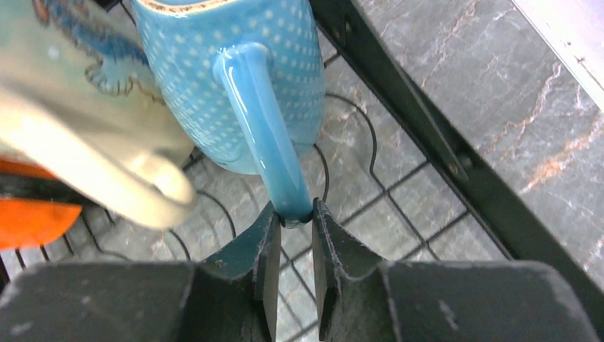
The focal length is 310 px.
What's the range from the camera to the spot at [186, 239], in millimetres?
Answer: That's 222 mm.
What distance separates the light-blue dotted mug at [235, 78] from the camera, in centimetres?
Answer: That's 8.7 cm.
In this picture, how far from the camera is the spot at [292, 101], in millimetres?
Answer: 121 mm from the camera.
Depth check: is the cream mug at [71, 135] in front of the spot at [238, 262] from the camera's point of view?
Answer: No
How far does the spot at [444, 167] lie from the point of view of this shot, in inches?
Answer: I'd estimate 6.6 in.
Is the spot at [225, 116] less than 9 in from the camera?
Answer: Yes
